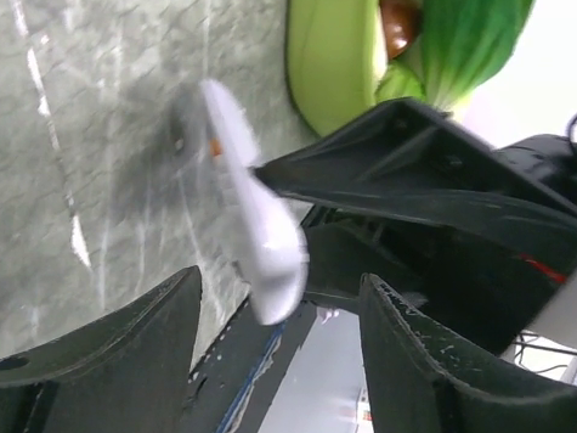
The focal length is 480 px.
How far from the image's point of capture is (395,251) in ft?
0.793

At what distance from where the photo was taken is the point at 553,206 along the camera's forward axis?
17.5cm

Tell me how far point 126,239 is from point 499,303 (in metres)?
0.172

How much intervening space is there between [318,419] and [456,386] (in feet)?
1.957

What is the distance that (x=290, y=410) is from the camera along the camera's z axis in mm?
483

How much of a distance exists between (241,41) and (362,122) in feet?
0.547

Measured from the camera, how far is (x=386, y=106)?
204 mm

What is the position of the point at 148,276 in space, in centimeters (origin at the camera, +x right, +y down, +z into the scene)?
(-7.1, 3.1, 24.3)

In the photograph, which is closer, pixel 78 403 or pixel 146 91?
pixel 78 403

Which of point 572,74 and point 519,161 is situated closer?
point 519,161

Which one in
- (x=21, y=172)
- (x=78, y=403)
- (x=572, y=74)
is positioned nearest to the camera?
(x=78, y=403)

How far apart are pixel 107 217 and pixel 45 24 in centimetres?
8.0

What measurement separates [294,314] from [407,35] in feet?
0.933

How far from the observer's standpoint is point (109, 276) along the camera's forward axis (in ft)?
0.706

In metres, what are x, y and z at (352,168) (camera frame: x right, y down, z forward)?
(0.025, -0.018, 0.184)

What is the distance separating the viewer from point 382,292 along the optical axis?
0.121 m

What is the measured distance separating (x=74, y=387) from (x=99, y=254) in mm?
152

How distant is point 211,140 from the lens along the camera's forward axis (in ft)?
0.657

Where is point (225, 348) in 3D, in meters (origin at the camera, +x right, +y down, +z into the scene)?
(-0.044, 0.092, 0.332)

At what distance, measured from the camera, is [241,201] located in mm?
165

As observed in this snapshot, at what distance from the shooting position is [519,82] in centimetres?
69.2

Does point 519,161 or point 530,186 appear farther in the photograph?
point 519,161

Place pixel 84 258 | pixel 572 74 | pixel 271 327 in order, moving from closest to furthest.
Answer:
pixel 84 258
pixel 271 327
pixel 572 74
